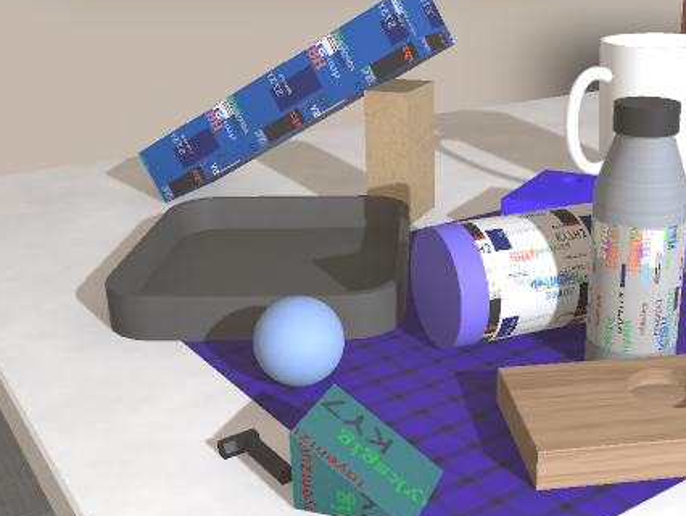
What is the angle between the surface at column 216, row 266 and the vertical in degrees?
about 90°
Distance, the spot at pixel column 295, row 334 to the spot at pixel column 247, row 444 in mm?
about 58 millimeters
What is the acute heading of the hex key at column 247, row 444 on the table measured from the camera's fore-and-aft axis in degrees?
about 32°
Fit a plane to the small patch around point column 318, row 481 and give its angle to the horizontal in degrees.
about 90°
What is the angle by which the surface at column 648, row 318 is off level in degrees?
about 90°
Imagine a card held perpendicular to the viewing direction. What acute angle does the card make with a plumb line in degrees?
about 20°
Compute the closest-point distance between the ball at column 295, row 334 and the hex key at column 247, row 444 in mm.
about 38 millimeters
